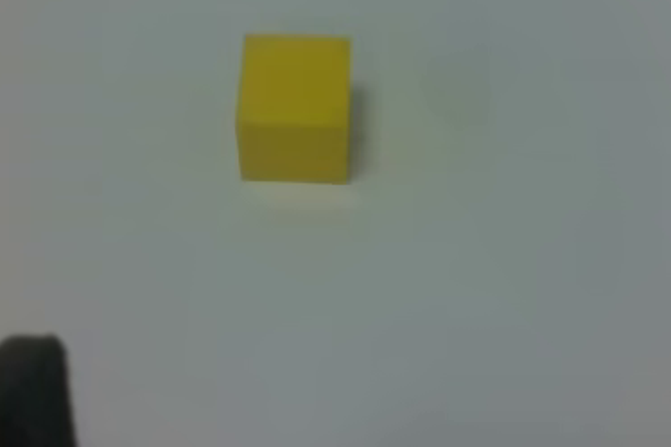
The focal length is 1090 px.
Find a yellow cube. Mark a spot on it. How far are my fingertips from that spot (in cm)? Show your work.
Where the fingertips would meet: at (358, 372), depth ≈ 12.0 cm
Yellow cube: at (293, 103), depth ≈ 38.4 cm
Ahead = object depth - fingertip depth = 38.4 - 12.0 = 26.4 cm
Right of the fingertips ≈ -1.7 cm
Down from the fingertips ≈ -2.9 cm
Total distance = sqrt(ahead^2 + right^2 + down^2) = sqrt(26.4^2 + (-1.7)^2 + (-2.9)^2) = 26.6 cm
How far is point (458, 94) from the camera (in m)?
0.433
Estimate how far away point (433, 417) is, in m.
0.353
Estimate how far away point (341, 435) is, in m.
0.349
